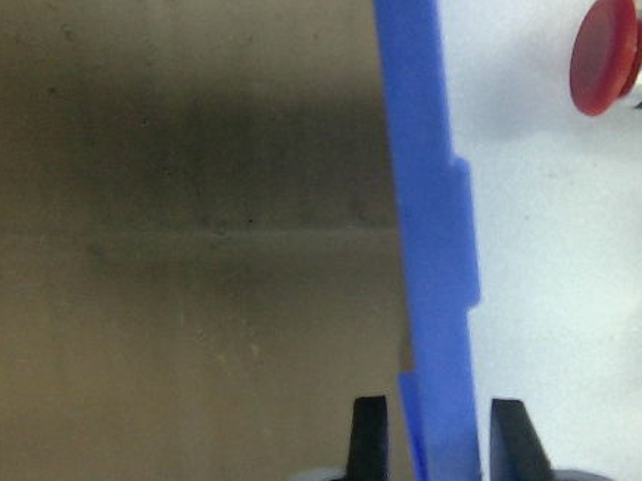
Calculate the distance from point (209, 380) to point (446, 208). Report lengths in millimetres. No need to be exact. Reply in plain English.
That's roughly 170 mm.
Along the viewing direction, how far away is the red mushroom button? Report lengths in millimetres. No need to be exact. Reply in plain English.
The depth is 196 mm.
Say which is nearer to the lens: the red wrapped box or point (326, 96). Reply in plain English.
I can't spot any red wrapped box.
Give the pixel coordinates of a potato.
I don't see any potato in this image.
